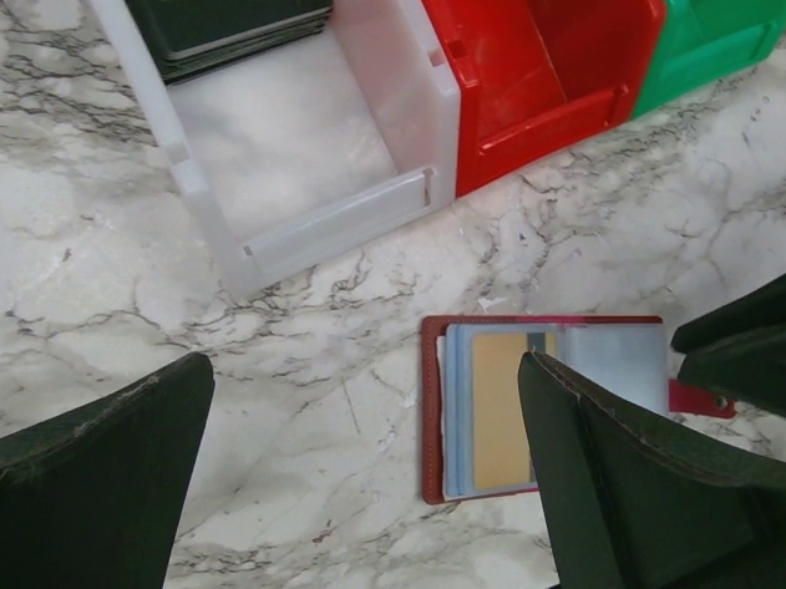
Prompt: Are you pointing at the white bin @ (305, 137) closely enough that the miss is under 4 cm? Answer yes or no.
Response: No

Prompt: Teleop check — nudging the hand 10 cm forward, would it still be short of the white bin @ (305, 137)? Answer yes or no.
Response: Yes

